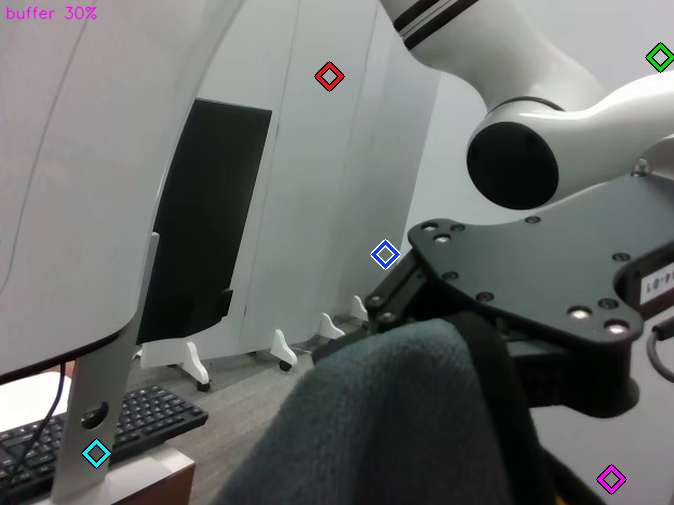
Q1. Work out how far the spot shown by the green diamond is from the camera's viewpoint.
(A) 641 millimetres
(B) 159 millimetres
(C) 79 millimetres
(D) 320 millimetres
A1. A

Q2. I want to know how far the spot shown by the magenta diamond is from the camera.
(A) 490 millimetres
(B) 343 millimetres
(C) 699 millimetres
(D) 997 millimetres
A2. C

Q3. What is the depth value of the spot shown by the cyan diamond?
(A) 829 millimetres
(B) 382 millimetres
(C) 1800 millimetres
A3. A

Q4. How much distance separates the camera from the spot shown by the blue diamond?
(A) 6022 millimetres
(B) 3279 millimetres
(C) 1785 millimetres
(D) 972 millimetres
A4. B

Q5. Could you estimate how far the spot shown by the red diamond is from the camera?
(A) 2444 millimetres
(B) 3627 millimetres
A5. A

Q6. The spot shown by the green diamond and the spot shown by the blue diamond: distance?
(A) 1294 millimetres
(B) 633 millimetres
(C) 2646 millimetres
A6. C

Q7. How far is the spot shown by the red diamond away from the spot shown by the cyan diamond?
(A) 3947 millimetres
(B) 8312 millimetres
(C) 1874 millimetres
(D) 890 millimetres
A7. C

